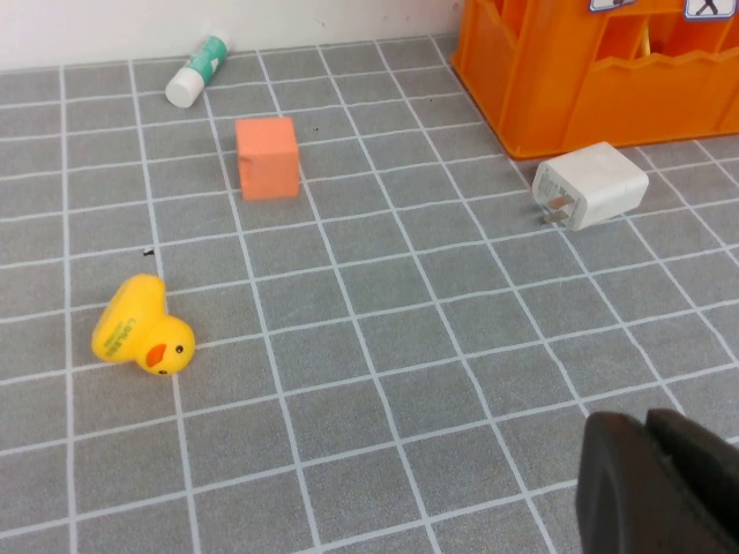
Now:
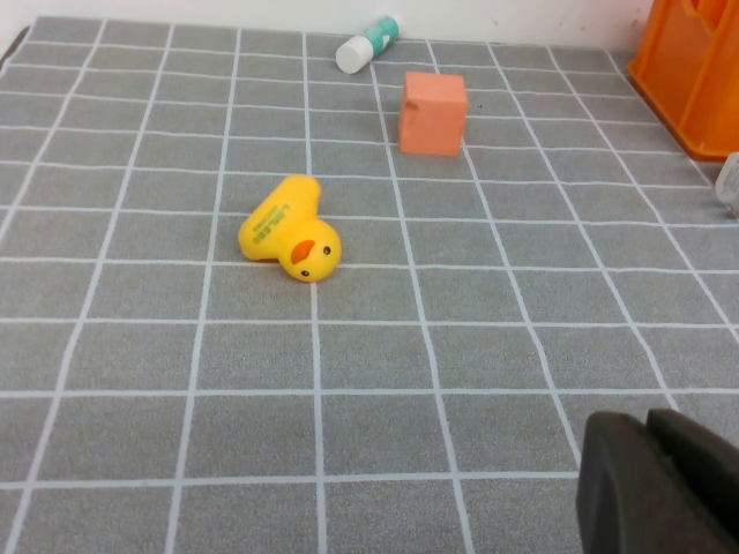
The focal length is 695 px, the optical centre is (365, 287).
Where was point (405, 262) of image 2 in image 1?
[259, 330]
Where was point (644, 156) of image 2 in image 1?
[470, 163]
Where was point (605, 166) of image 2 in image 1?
[435, 182]
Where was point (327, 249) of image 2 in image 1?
[179, 348]
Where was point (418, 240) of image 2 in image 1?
[269, 302]
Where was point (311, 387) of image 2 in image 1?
[183, 488]
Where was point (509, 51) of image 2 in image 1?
[340, 54]
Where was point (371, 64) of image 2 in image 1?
[204, 92]
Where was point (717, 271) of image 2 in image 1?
[534, 284]
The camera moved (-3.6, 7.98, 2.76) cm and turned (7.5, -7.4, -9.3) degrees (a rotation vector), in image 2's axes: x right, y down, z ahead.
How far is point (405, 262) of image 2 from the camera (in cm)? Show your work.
Match in image 1: (259, 330)
Lens distortion: small
With the camera's turn undone = (259, 330) rotated by (-7.5, 7.4, 9.3) degrees = (335, 411)
Disparity in y = 411 - 262 = 149 px
Pixels from centre = 411 - 287 = 124 px
Depth = (focal length * move down - pixels from centre * move ahead) / disparity = (695 * 7.98 - 124 * 2.76) / 149 = (5546.1 - 342.24) / 149 = 5203.86 / 149 = 34.9 cm
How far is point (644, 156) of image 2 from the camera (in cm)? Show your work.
Match in image 1: (470, 163)
Lens distortion: small
With the camera's turn undone = (470, 163) rotated by (-7.5, 7.4, 9.3) degrees = (574, 279)
Disparity in y = 279 - 156 = 123 px
Pixels from centre = 279 - 287 = -8 px
Depth = (focal length * move down - pixels from centre * move ahead) / disparity = (695 * 7.98 - (-8) * 2.76) / 123 = (5546.1 - (-22.08)) / 123 = 5568.18 / 123 = 45.3 cm
